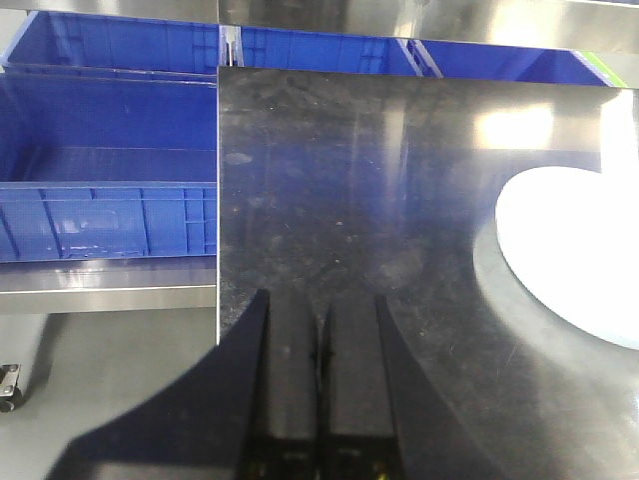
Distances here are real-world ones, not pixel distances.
I'm wondering how far pixel 520,317 is from pixel 536,216. Answer: Approximately 11.1cm
Depth estimate for pixel 520,317, please. Answer: Approximately 33.1cm
How far from the camera would you say pixel 536,216 is? Answer: Approximately 40.6cm
Work out how far pixel 275,184 is from the camera's viewpoint. Answer: Approximately 40.3cm
